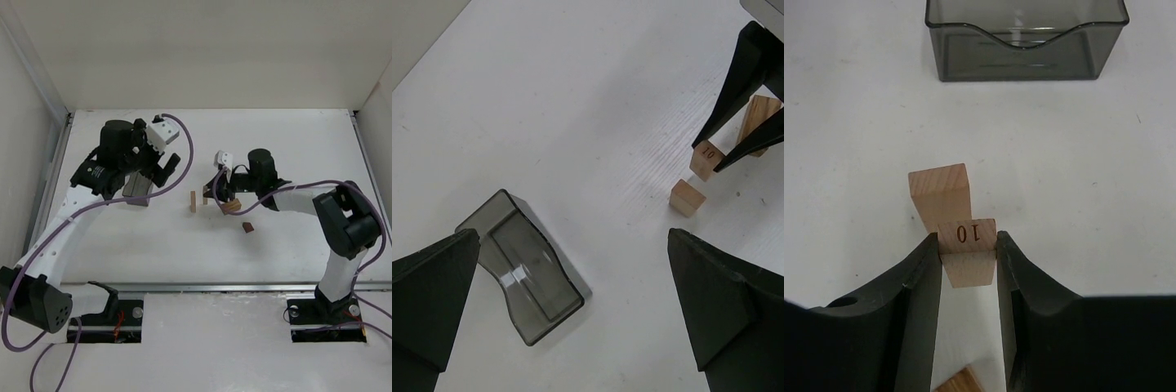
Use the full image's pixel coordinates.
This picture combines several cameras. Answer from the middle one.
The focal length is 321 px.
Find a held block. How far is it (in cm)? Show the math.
Position in the image: (708, 153)
Endpoints: (693, 150), (714, 168)
Size in pixels = √((714 − 693)² + (168 − 150)²) = 28 px
True size ≈ 2.4 cm
Depth = focal length × true size ÷ size in pixels = 321 × 2.4 ÷ 28 = 27.5 cm
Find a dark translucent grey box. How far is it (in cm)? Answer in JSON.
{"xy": [522, 265], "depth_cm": 41.5}
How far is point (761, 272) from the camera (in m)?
0.091
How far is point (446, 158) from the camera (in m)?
0.465
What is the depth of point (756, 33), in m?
0.198
